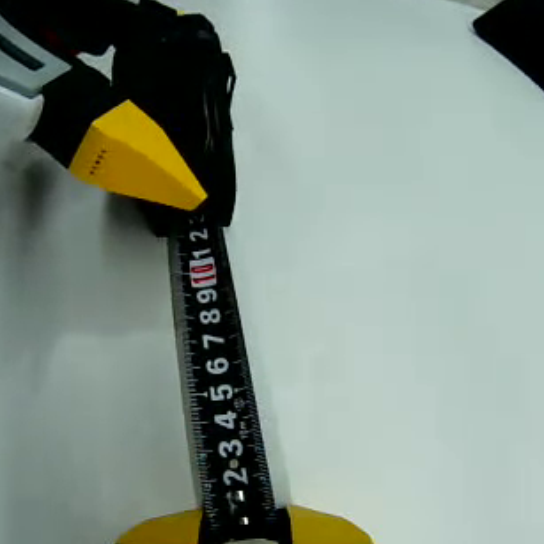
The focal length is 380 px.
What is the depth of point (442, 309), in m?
0.155
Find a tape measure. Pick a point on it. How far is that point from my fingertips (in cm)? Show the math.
Where the fingertips would meet: pixel (256, 492), depth ≈ 12.5 cm
Tape measure: pixel (238, 505), depth ≈ 10.9 cm
Forward = object depth − fingertip depth = 10.9 − 12.5 = -1.6 cm
Right of the fingertips ≈ -0.6 cm
Down from the fingertips ≈ -0.3 cm
Distance = √(forward² + right² + down²) = √((-1.6)² + (-0.6)² + (-0.3)²) = 1.7 cm
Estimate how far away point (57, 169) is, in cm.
20.7
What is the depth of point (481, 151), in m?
0.192
